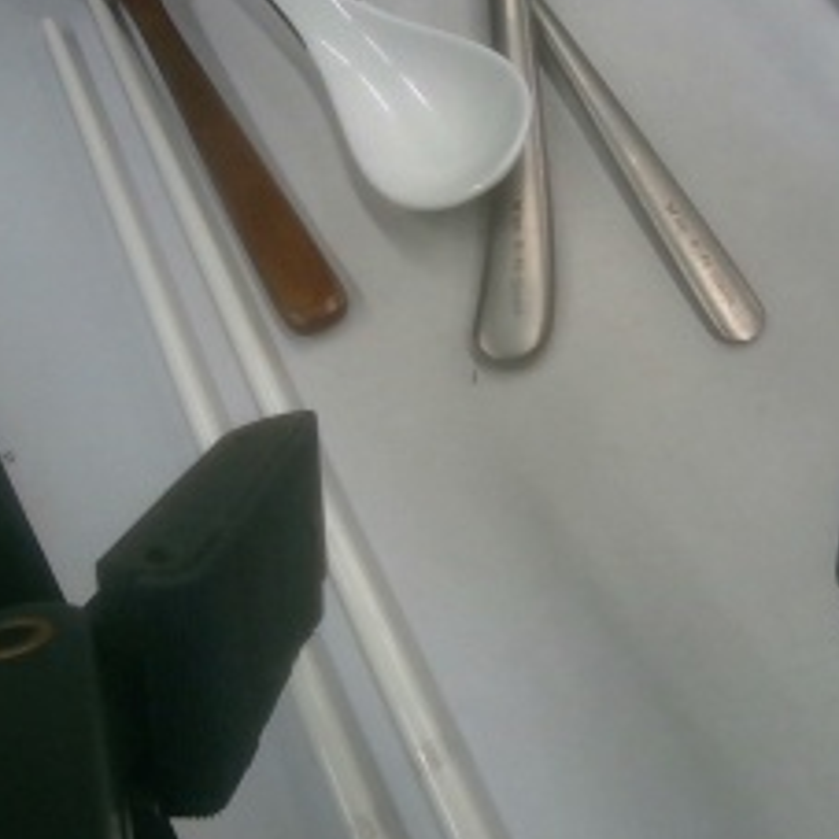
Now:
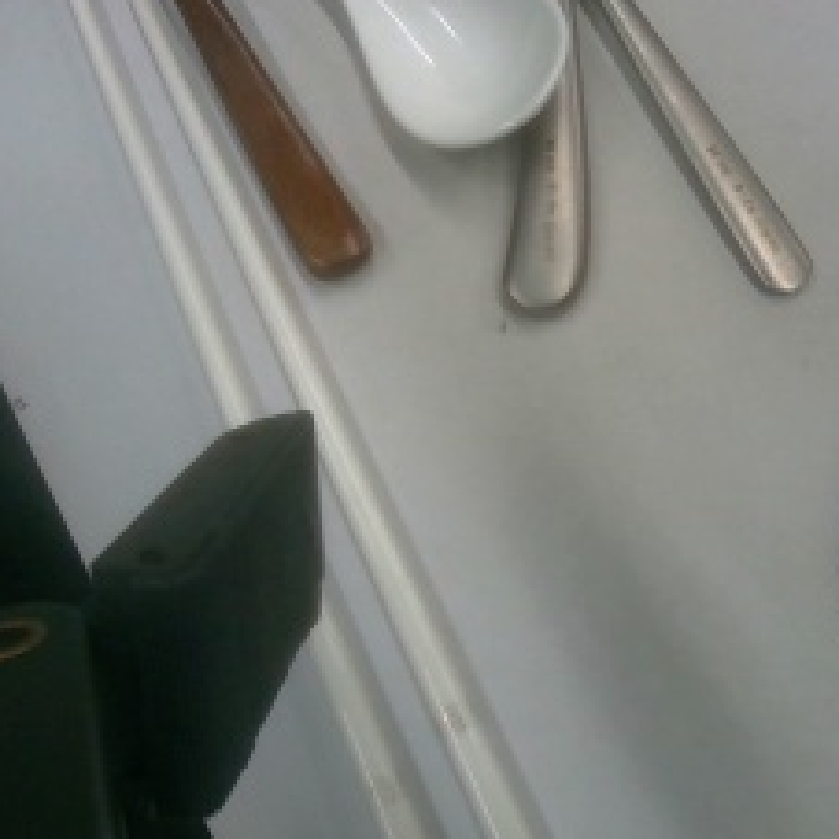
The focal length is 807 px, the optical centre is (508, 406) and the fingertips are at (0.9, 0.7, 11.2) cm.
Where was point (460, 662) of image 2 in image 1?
[436, 701]
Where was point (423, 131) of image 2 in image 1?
[396, 193]
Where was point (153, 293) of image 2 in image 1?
[137, 348]
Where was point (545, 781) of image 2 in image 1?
[519, 815]
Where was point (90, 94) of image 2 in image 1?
[78, 157]
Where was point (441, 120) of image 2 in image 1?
[414, 183]
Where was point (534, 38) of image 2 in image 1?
[500, 106]
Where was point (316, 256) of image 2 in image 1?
[294, 313]
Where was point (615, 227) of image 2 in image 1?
[579, 282]
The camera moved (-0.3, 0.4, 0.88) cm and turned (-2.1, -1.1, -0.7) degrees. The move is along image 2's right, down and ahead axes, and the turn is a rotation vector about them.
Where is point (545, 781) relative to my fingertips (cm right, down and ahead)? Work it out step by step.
Match in image 1: (519, 815)
Lens distortion: small
Corrected for the turn = (519, 815) rotated by (2.1, 1.1, 0.7) degrees = (529, 779)
Shift in x = 529 - 545 = -16 px
Pixels from centre = 529 - 508 = 21 px
Depth = (focal length * move right - pixels from centre * move ahead) / shift = (807 * (-0.3) - 21 * 0.88) / (-16) = (-242.1 - 18.48) / (-16) = -260.58 / (-16) = 16.3 cm
Right of the camera = (x - centre x) * depth / focal length = (545 - 508) * 16.3 / 807 = 0.7 cm
Down from the camera = (y - centre y) * depth / focal length = (781 - 406) * 16.3 / 807 = 7.6 cm
Offset = (right, down, depth) - fingertips = (0.7, 7.6, 16.3) - (0.9, 0.7, 11.2) = (-0.2, 6.9, 5.1) cm
Between the fingers? no
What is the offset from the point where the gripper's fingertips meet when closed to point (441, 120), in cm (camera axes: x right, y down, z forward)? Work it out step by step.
Match in image 1: (414, 183)
Lens distortion: small
Corrected for the turn = (414, 183) rotated by (2.1, 1.1, 0.7) degrees = (432, 150)
Shift in y = 150 - 120 = 30 px
Pixels from centre = 150 - 406 = -256 px
Depth = (focal length * move down - pixels from centre * move ahead) / shift = (807 * 0.4 - (-256) * 0.88) / 30 = (322.8 - (-225.28)) / 30 = 548.08 / 30 = 18.3 cm
Right of the camera = (x - centre x) * depth / focal length = (441 - 508) * 18.3 / 807 = -1.5 cm
Down from the camera = (y - centre y) * depth / focal length = (120 - 406) * 18.3 / 807 = -6.5 cm
Offset = (right, down, depth) - fingertips = (-1.5, -6.5, 18.3) - (0.9, 0.7, 11.2) = (-2.4, -7.2, 7.1) cm
Between the fingers? no
